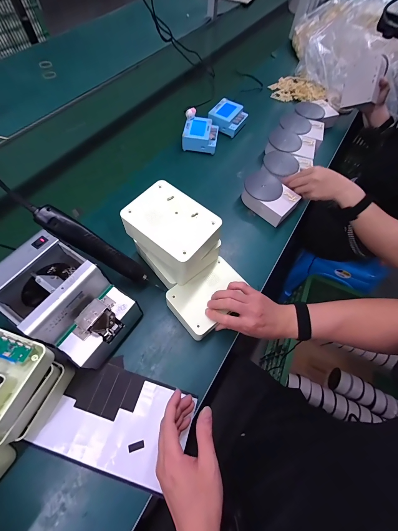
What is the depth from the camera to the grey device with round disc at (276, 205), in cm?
59.5
